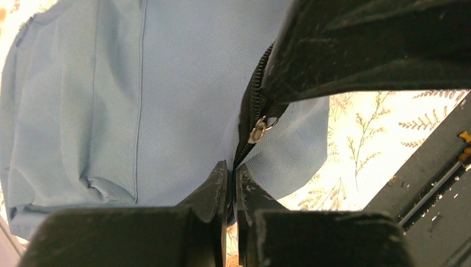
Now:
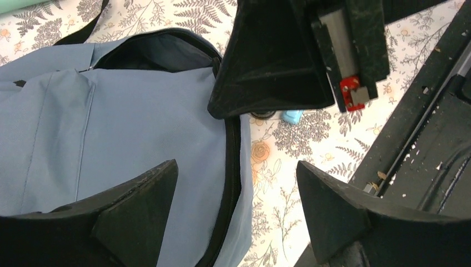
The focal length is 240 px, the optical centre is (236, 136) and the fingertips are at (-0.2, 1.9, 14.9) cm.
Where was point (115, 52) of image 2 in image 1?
out of view
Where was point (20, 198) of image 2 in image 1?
[91, 100]
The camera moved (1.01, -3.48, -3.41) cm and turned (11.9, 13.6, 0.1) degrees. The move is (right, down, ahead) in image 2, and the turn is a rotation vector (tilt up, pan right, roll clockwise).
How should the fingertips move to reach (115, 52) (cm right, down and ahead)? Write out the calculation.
Match in image 1: out of view, so can't triangulate
Depth by eye ≈ 28.7 cm
Right of the camera ≈ -14.6 cm
Down from the camera ≈ -10.2 cm
Offset = (right, down, depth) − fingertips = (-14.6, -10.2, 28.7) − (-0.2, 1.9, 14.9) = (-14.4, -12.1, 13.8) cm
Between the fingers? no
